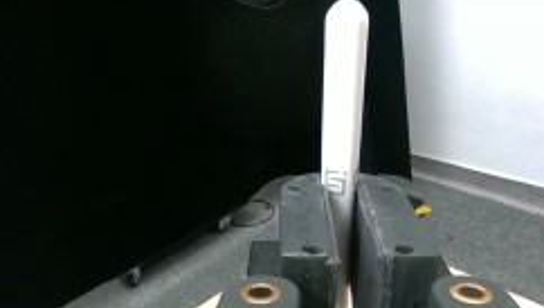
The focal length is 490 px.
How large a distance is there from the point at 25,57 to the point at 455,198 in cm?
142.1

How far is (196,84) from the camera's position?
1.571 metres

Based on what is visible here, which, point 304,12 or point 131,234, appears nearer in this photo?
point 131,234

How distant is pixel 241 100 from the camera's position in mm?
1693

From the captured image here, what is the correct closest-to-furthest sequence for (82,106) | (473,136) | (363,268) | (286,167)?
1. (363,268)
2. (82,106)
3. (473,136)
4. (286,167)

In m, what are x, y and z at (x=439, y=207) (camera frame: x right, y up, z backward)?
(0.598, -0.193, -1.705)

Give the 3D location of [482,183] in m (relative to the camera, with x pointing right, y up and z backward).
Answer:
(0.765, -0.107, -1.735)

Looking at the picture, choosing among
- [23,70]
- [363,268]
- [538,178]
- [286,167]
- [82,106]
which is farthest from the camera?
[286,167]

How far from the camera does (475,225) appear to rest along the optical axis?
1566mm

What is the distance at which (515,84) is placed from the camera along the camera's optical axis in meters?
1.498

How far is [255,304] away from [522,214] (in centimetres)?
170.7

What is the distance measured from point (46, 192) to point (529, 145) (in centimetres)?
146.9

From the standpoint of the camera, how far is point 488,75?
156.4cm

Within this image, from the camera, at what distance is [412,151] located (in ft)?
6.528

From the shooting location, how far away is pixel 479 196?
1.704 m

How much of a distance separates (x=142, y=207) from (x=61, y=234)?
251 millimetres

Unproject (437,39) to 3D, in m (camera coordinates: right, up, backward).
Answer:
(0.567, 0.391, -1.669)

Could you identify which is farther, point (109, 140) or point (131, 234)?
point (131, 234)

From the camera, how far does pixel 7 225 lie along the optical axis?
52.05 inches

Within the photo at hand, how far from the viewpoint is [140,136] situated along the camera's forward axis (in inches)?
59.07

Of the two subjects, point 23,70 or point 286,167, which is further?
point 286,167

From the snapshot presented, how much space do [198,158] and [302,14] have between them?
0.621m

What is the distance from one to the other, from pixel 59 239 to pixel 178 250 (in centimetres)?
49.2
